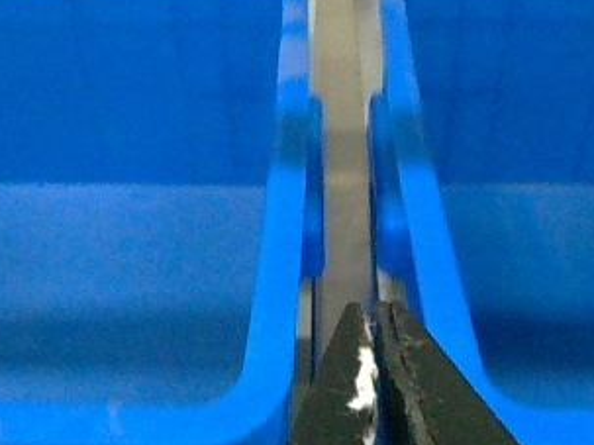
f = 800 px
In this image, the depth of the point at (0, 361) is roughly 0.450 m.
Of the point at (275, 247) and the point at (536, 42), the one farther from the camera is the point at (536, 42).
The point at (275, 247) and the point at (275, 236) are 0.007 m apart.
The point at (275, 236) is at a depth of 0.282 m.
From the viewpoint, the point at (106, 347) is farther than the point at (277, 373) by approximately 0.222 m.
